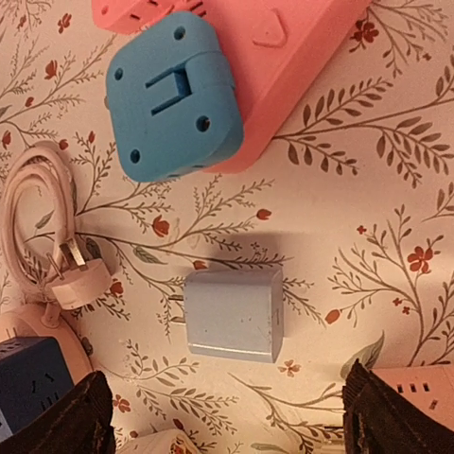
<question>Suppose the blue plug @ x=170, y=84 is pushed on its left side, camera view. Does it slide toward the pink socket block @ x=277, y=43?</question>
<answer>yes</answer>
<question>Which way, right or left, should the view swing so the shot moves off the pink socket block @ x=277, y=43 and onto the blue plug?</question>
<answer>left</answer>
